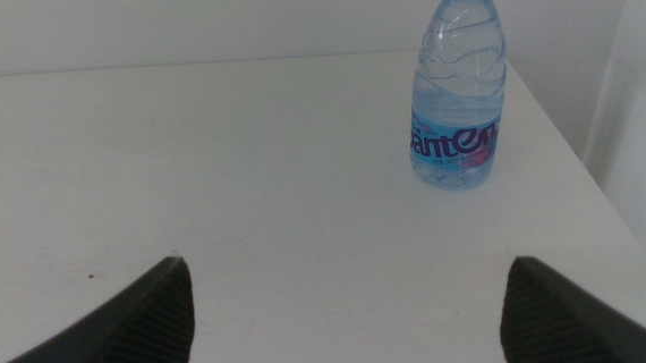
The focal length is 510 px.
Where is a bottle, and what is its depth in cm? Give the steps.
Location: (458, 96)
Edges: (418, 69), (505, 77)
Size in the image = √((505 − 418)² + (77 − 69)²) = 87 px
Physical size ≈ 6.2 cm
Distance from the camera = focal length × physical size / size in the image = 510 × 6.2 / 87 = 36.3 cm
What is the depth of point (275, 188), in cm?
42.0
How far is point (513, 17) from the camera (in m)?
0.617
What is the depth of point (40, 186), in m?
0.440
